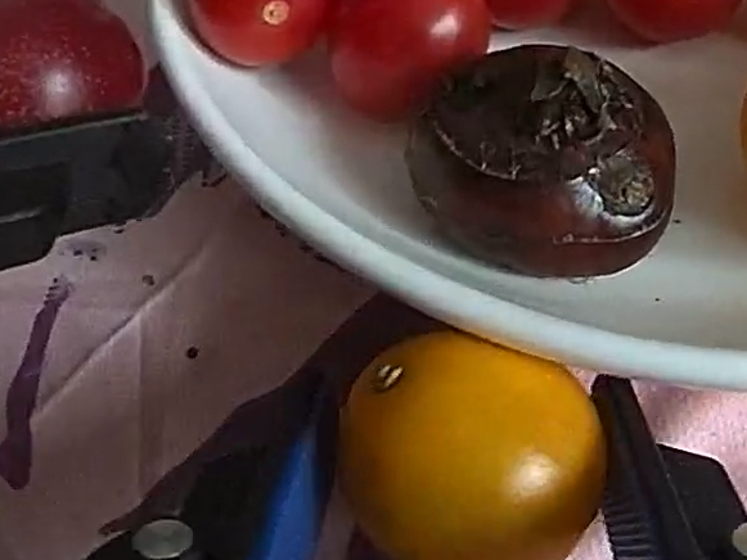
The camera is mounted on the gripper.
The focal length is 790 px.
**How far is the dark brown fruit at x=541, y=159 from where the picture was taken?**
11.8cm

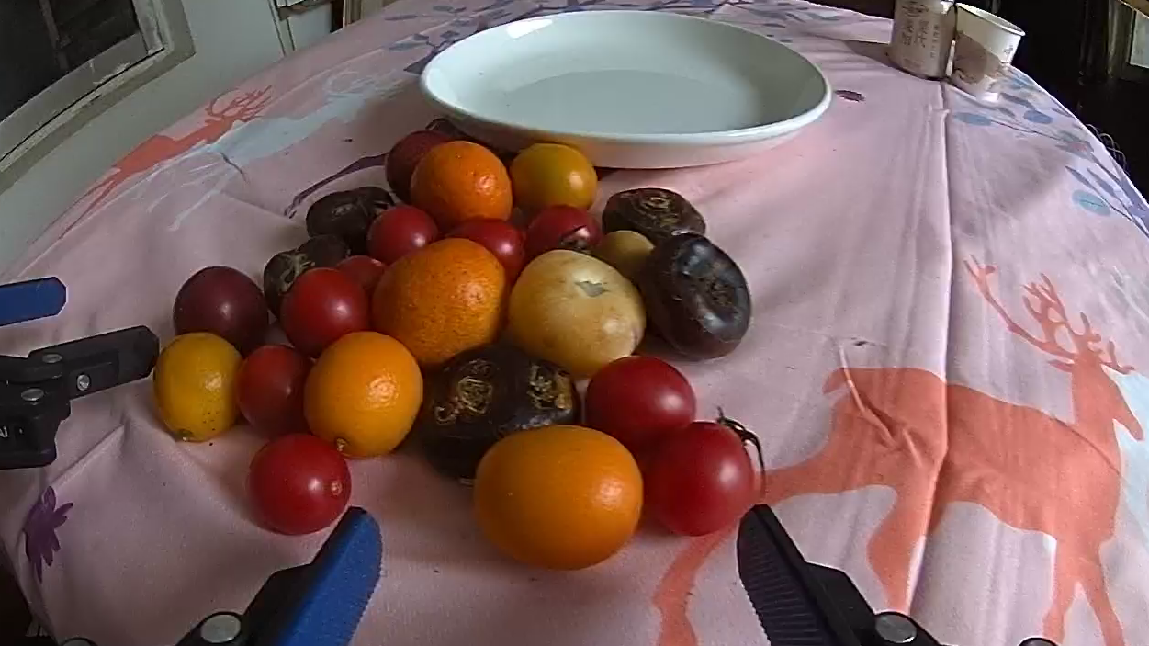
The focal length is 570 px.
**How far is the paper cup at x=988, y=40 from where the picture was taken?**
34.5cm

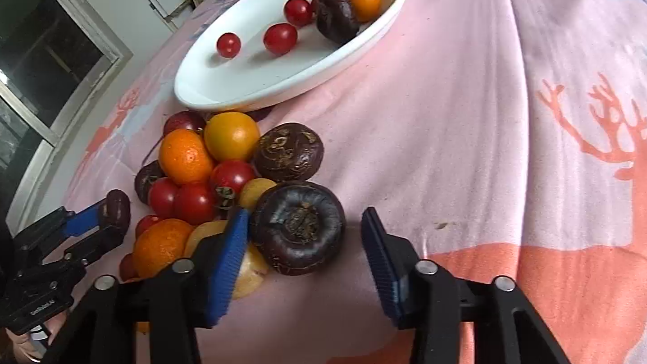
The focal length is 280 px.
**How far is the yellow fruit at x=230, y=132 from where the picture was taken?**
17.4cm

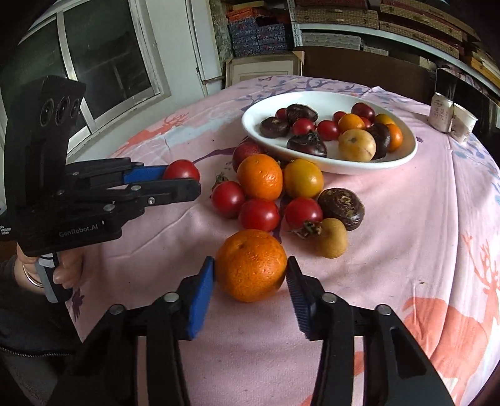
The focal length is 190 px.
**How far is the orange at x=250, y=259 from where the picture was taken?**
10.2cm

